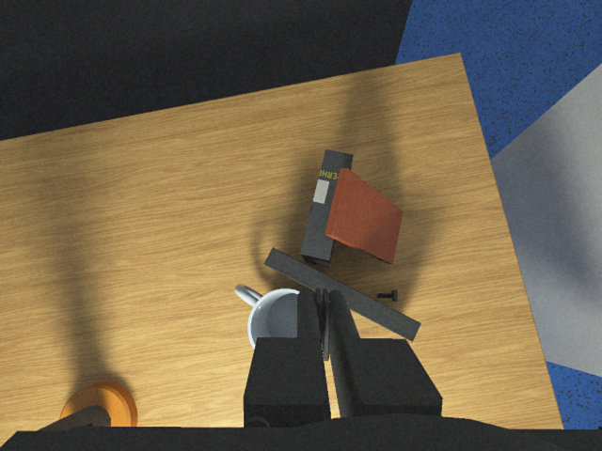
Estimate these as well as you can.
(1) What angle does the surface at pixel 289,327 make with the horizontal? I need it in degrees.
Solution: 0 deg.
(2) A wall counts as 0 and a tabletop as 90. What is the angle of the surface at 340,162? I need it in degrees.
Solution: 90 deg.
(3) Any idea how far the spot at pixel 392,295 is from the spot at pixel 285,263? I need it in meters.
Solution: 0.16 m.
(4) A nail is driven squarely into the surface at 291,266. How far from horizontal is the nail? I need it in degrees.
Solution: 90 deg.
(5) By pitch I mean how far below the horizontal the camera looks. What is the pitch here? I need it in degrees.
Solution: 78 deg.
